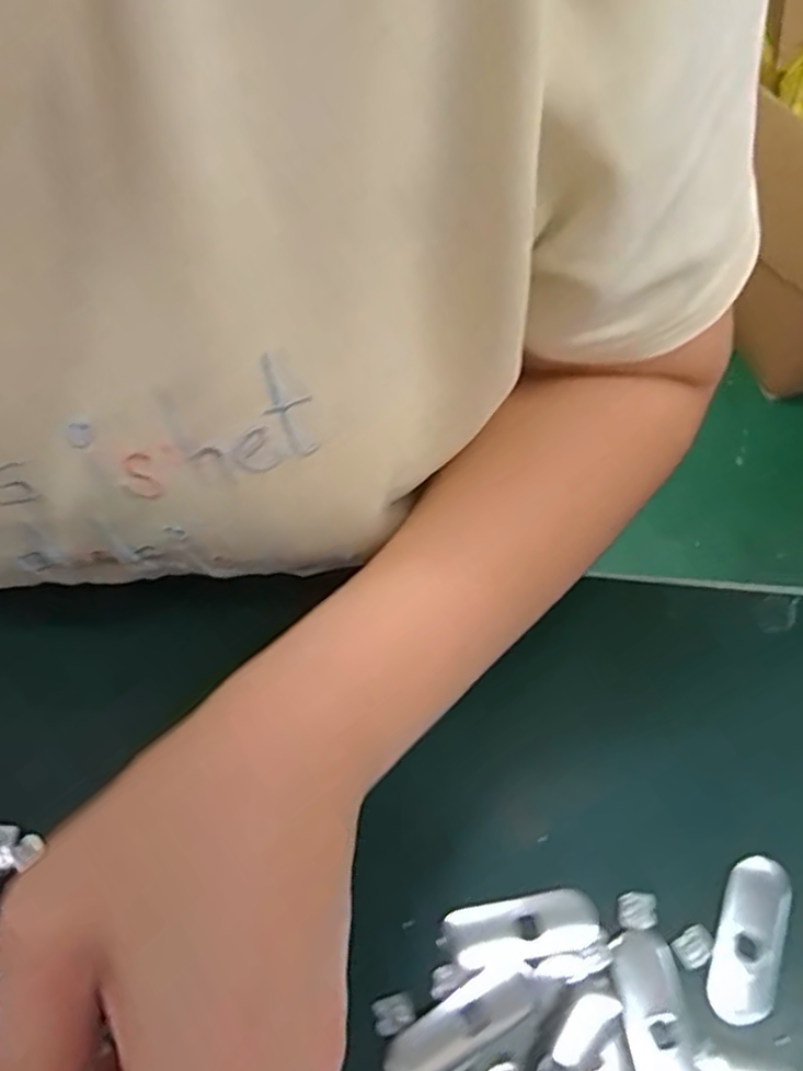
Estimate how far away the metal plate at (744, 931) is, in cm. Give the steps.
Edge pixels: (763, 855), (734, 1026)
Real size: about 5.8 cm
Size in pixels = sqrt((763 - 734)^2 + (1026 - 855)^2) = 173 px
Focal length: about 730 px
Depth = focal length * real size / size in pixels = 730 * 5.8 / 173 = 24.5 cm
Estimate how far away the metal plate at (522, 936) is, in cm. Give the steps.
Edge pixels: (441, 946), (598, 915)
Real size: about 5.3 cm
Size in pixels = sqrt((598 - 441)^2 + (946 - 915)^2) = 160 px
Depth = focal length * real size / size in pixels = 730 * 5.3 / 160 = 24.2 cm
